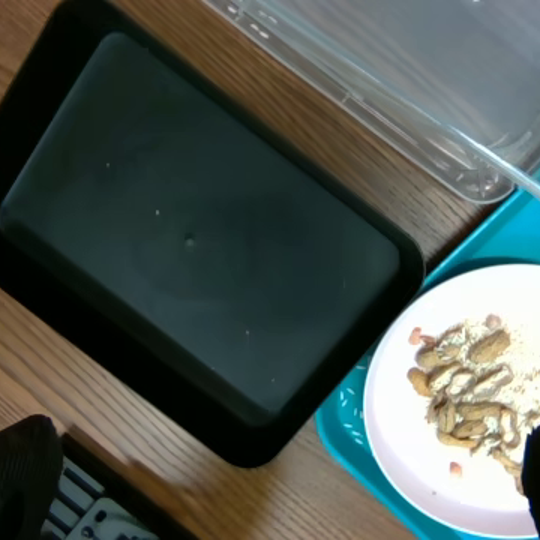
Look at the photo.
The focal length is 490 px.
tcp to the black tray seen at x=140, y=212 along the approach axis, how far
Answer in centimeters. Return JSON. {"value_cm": 24.7}
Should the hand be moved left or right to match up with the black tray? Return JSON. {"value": "left"}
